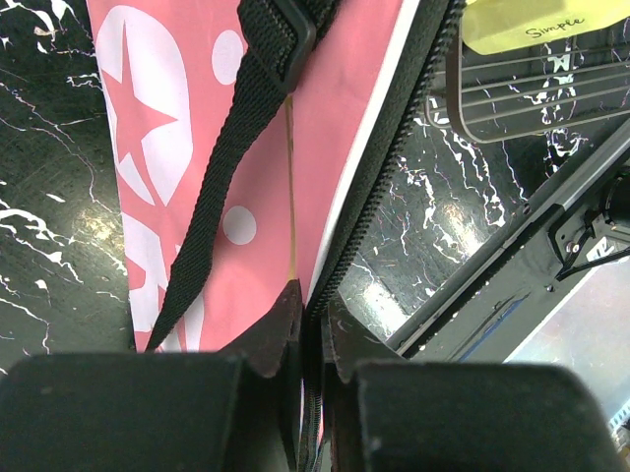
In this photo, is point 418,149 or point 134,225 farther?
point 418,149

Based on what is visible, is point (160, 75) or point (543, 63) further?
point (543, 63)

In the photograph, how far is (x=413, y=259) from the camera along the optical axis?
368 mm

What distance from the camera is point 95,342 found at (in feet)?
0.903

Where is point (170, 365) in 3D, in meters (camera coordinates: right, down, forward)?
(-0.013, 0.011, 0.033)

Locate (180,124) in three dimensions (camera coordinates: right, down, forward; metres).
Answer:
(-0.076, -0.064, 0.213)

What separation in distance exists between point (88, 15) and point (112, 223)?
0.124m

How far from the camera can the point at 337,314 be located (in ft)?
0.344

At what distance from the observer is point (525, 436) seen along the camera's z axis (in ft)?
0.097

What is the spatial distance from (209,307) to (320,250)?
0.454 ft

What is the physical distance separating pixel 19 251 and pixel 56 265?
0.072ft

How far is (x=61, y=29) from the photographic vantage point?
21.4 centimetres

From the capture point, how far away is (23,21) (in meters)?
0.207

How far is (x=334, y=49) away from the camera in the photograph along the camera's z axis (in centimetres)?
9.3

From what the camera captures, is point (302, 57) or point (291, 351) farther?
point (302, 57)

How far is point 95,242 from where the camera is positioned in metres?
0.255

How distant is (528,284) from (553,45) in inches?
9.83
